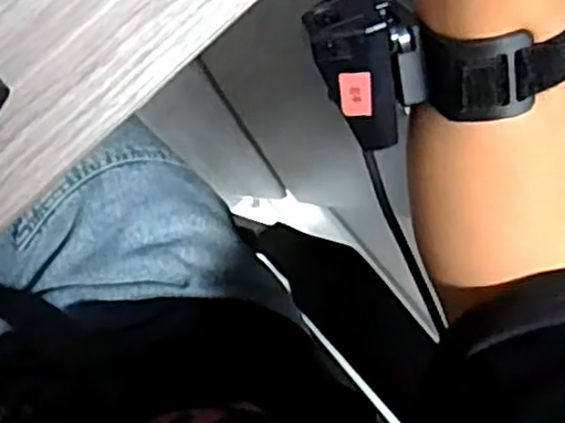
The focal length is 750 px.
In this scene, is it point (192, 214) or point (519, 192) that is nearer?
point (519, 192)

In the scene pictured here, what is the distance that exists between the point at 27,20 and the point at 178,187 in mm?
251

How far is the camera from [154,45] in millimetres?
344

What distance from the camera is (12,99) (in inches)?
12.92

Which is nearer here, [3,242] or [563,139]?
[563,139]

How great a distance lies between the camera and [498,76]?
29.4 centimetres

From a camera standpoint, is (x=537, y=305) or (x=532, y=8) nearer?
(x=532, y=8)

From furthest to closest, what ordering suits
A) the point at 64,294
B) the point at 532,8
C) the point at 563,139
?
the point at 64,294 → the point at 563,139 → the point at 532,8

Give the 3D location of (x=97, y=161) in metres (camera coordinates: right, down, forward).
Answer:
(-0.138, -0.037, 0.544)

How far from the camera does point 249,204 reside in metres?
1.144

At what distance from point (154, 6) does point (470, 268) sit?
18.4 cm

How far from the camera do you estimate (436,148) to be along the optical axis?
32.9 centimetres

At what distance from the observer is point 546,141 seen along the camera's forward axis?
31.2cm

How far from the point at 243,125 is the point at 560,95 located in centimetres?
83.2

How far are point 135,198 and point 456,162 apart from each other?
0.919ft

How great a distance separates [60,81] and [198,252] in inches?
9.00

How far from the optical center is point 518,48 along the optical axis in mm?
288

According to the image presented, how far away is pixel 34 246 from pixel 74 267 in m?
0.044

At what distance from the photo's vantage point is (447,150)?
324 millimetres

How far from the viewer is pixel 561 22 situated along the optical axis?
291 mm

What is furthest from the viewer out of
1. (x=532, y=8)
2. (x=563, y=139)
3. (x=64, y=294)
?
(x=64, y=294)

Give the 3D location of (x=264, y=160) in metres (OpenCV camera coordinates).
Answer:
(-0.029, -0.076, 1.128)

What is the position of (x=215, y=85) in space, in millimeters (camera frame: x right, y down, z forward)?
(-101, -186, 1098)
